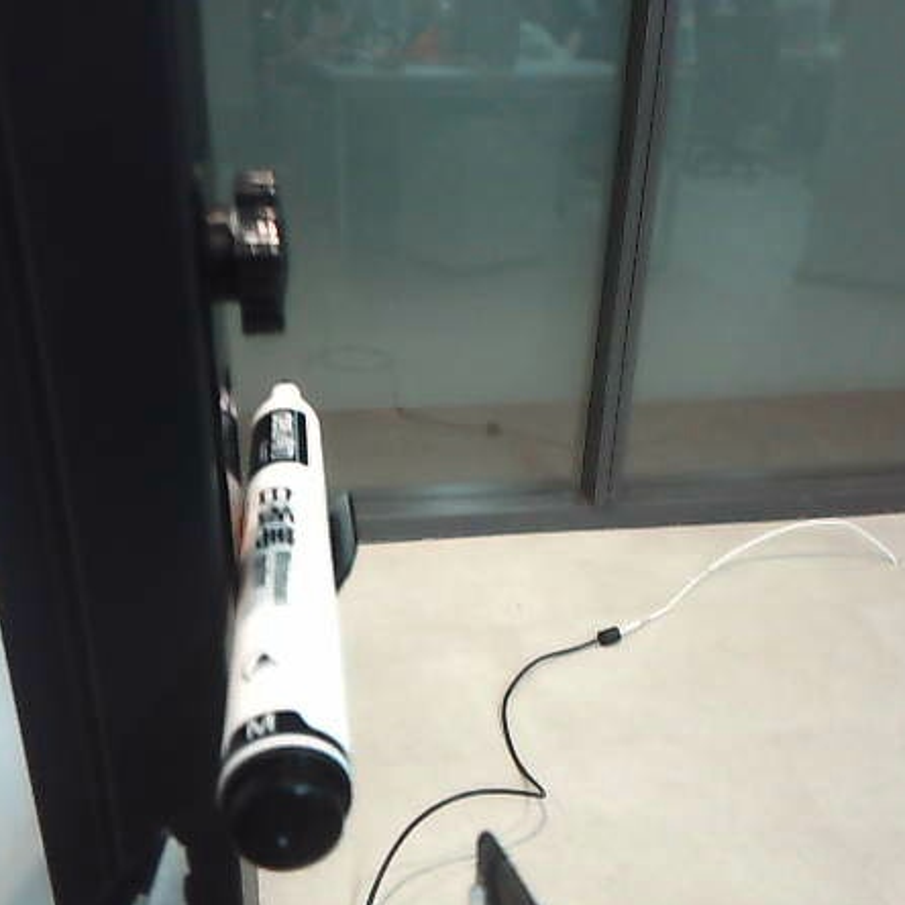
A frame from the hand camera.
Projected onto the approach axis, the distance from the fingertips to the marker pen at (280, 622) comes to 4.0 centimeters.
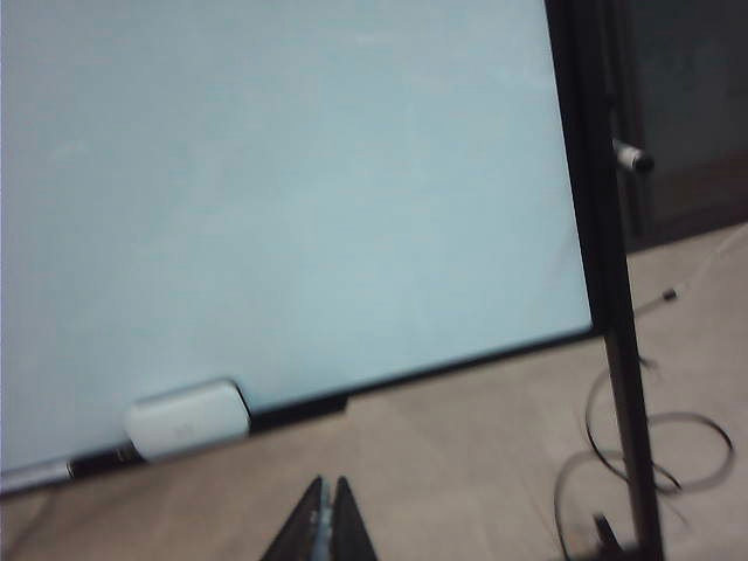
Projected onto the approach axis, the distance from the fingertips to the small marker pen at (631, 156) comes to 38.2 centimeters.
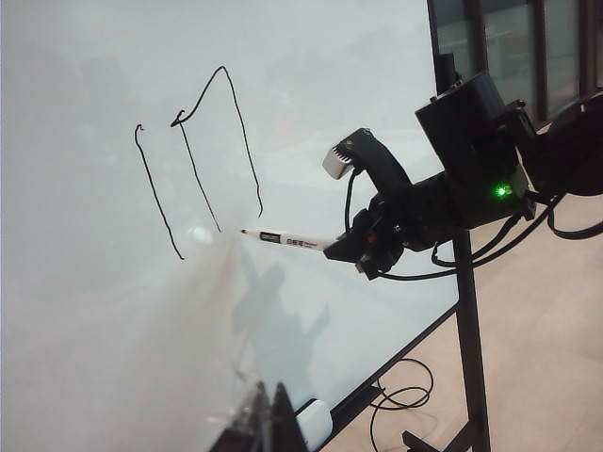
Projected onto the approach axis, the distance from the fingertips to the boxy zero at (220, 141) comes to 41.7 centimeters.
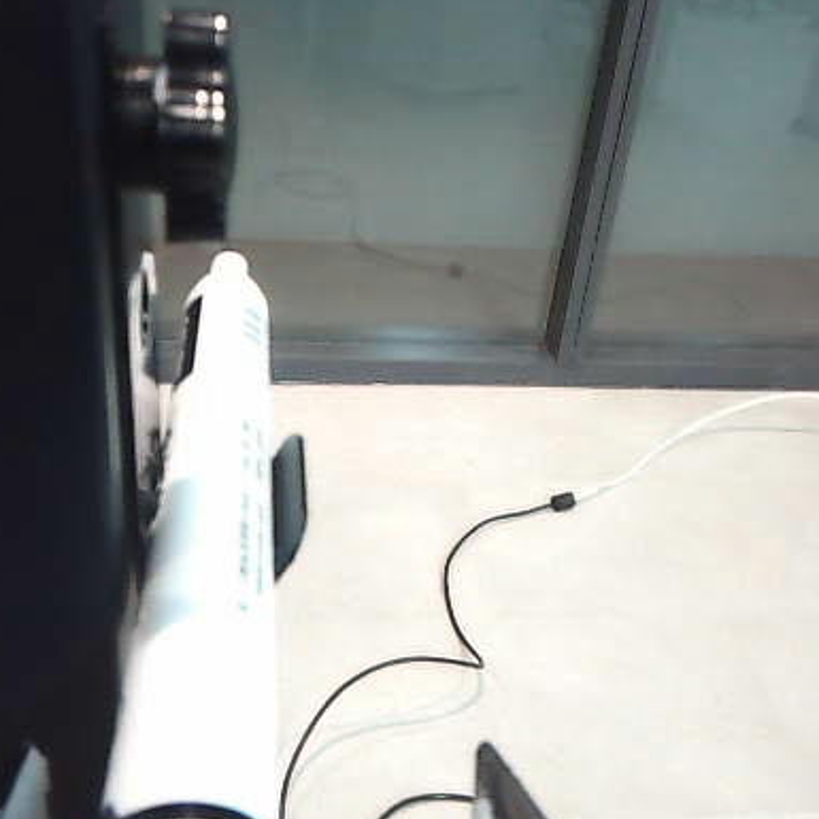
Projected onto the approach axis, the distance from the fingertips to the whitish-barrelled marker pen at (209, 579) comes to 1.9 centimeters.
